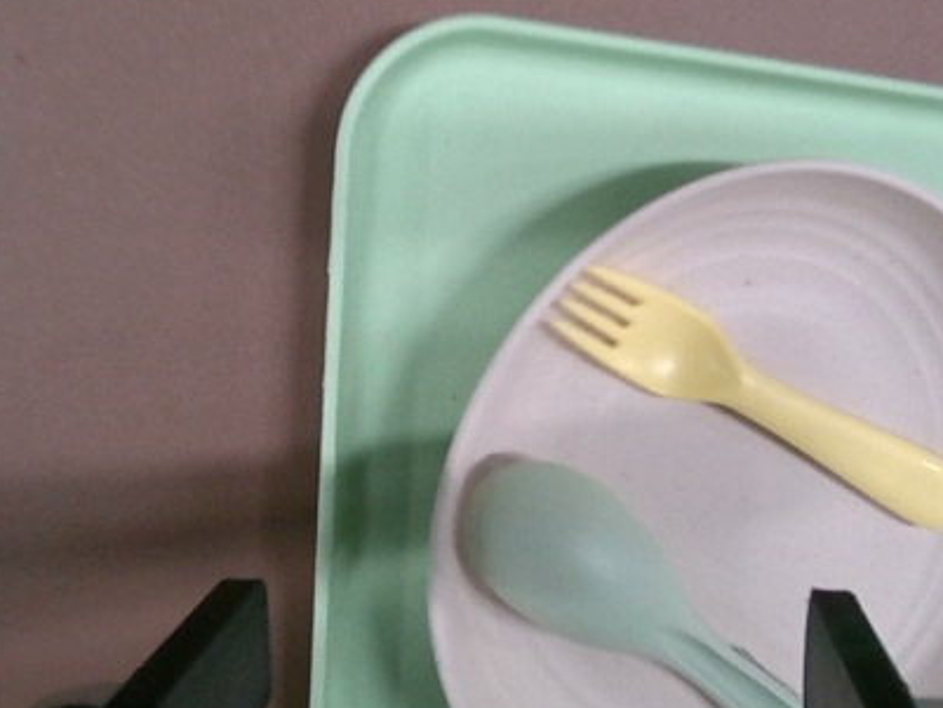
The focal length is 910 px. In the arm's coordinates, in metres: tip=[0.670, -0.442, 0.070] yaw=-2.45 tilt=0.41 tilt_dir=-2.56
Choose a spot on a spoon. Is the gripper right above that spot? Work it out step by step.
Spoon: pixel (553, 542)
Going straight down, the gripper lands at: (458, 529)
Offset right in the picture ~ 0.023 m
Offset up in the picture ~ -0.006 m
Picture right, in the arm's axes = (cos(yaw), sin(yaw)) = (cos(-2.45), sin(-2.45)) = (-0.770, -0.638)
Picture up, in the arm's axes = (-sin(yaw), cos(yaw)) = (0.638, -0.770)
Move = offset right * picture right + offset up * picture up = 0.023 * (-0.770, -0.638) + (-0.006) * (0.638, -0.770) = (-0.022, -0.010) m
New position = tip + move = (0.670, -0.442) + (-0.022, -0.010) = (0.648, -0.452) m
Distance to move = sqrt((-0.022)**2 + (-0.010)**2) = 0.024 m
Lined up (within 0.02 m)? 0.024 >= 0.02, so no
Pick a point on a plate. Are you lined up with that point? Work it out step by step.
Plate: pixel (852, 285)
Going straight down, the gripper lands at: (458, 529)
Offset right in the picture ~ 0.115 m
Offset up in the picture ~ 0.051 m
Picture right, in the arm's axes = (cos(yaw), sin(yaw)) = (cos(-2.45), sin(-2.45)) = (-0.770, -0.638)
Picture up, in the arm's axes = (-sin(yaw), cos(yaw)) = (0.638, -0.770)
Move = offset right * picture right + offset up * picture up = 0.115 * (-0.770, -0.638) + 0.051 * (0.638, -0.770) = (-0.056, -0.113) m
New position = tip + move = (0.670, -0.442) + (-0.056, -0.113) = (0.614, -0.555) m
Distance to move = sqrt((-0.056)**2 + (-0.113)**2) = 0.126 m
Lined up (within 0.02 m)? 0.126 >= 0.02, so no
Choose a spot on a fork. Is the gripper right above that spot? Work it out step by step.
Fork: pixel (643, 332)
Going straight down, the gripper lands at: (458, 529)
Offset right in the picture ~ 0.051 m
Offset up in the picture ~ 0.043 m
Picture right, in the arm's axes = (cos(yaw), sin(yaw)) = (cos(-2.45), sin(-2.45)) = (-0.770, -0.638)
Picture up, in the arm's axes = (-sin(yaw), cos(yaw)) = (0.638, -0.770)
Move = offset right * picture right + offset up * picture up = 0.051 * (-0.770, -0.638) + 0.043 * (0.638, -0.770) = (-0.012, -0.066) m
New position = tip + move = (0.670, -0.442) + (-0.012, -0.066) = (0.658, -0.508) m
Distance to move = sqrt((-0.012)**2 + (-0.066)**2) = 0.067 m
Lined up (within 0.02 m)? 0.067 >= 0.02, so no
